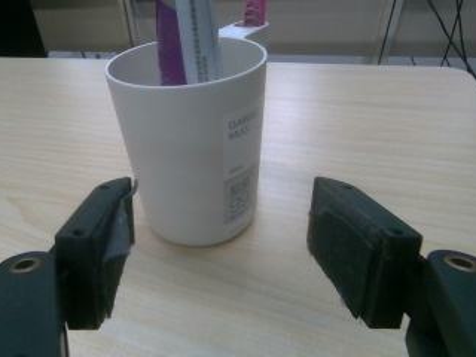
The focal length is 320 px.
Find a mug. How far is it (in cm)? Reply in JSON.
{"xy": [194, 140], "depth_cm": 13.9}
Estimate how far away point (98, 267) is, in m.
0.070
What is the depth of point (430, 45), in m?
1.307
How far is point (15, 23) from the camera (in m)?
1.319
